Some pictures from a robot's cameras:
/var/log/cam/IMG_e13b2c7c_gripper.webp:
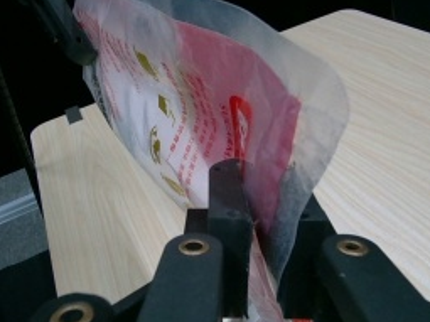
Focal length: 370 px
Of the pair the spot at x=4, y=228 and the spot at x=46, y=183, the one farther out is the spot at x=4, y=228.
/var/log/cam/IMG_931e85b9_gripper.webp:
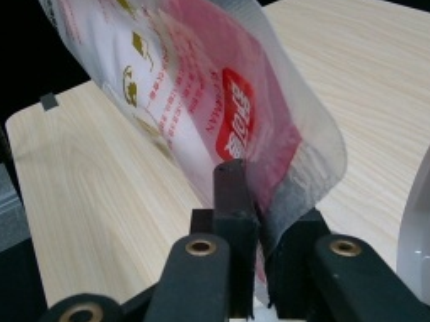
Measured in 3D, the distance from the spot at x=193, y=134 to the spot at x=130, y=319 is 10.3 cm.
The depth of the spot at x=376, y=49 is 47.9 cm.
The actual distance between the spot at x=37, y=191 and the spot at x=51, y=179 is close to 1.9 cm.
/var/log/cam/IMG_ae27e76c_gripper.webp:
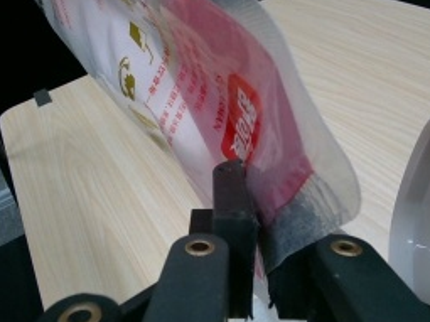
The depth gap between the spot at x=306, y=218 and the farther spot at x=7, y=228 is 109.7 cm.
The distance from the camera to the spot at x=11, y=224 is 118.3 cm.
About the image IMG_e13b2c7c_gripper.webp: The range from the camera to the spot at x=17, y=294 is 39.9 cm.
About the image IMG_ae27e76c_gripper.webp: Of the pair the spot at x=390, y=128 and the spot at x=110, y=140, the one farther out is the spot at x=110, y=140.
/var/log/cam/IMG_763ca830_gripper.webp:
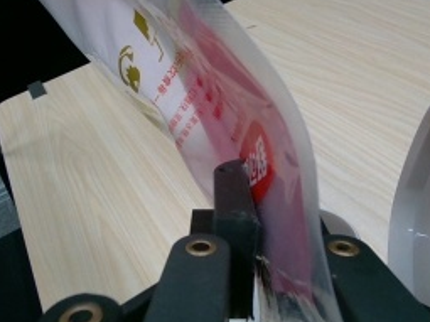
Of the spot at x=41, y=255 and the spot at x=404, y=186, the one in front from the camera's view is the spot at x=404, y=186.
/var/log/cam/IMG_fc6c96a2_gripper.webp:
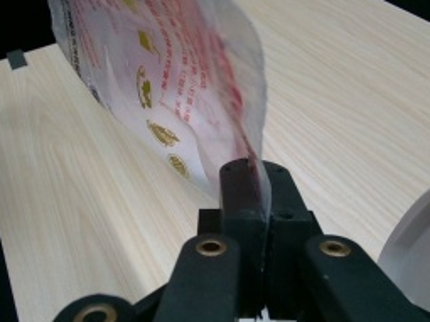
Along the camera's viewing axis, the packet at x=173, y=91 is 14.5 cm out.
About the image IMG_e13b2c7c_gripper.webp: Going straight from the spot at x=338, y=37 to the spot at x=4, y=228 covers 119.6 cm.
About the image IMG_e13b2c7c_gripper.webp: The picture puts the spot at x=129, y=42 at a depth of 16.6 cm.
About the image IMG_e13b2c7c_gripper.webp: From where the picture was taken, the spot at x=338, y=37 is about 58.8 cm away.
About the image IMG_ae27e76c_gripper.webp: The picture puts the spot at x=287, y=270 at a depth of 7.9 cm.
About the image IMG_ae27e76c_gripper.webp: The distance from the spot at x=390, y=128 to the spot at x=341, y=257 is 33.0 cm.
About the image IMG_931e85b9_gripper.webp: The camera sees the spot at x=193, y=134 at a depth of 15.9 cm.
